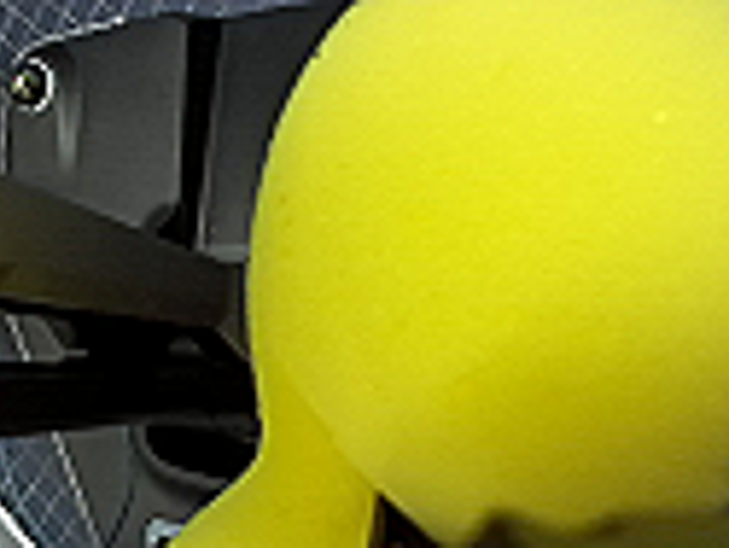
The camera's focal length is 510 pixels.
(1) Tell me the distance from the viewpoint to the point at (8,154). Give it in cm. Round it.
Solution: Maybe 50 cm.
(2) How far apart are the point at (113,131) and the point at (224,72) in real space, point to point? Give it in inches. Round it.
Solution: Approximately 5 in.
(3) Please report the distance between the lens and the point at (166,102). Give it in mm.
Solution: About 458 mm from the camera.
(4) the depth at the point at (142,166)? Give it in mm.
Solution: Close to 461 mm.
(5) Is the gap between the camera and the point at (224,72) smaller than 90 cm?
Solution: yes
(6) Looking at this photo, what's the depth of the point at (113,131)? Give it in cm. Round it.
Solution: About 47 cm from the camera.
